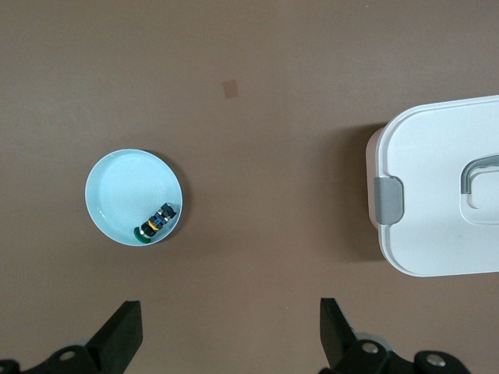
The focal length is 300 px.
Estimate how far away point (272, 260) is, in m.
0.59
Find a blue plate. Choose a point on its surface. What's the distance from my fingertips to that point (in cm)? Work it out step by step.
Where the fingertips would meet: at (233, 304), depth ≈ 16.4 cm
Blue plate: at (130, 182), depth ≈ 57.3 cm
Forward = object depth - fingertip depth = 57.3 - 16.4 = 40.9 cm
Right of the fingertips ≈ -22.1 cm
Down from the fingertips ≈ -7.7 cm
Distance = √(forward² + right² + down²) = √(40.9² + (-22.1)² + (-7.7)²) = 47.1 cm
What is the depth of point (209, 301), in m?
0.61
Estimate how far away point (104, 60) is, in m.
0.54
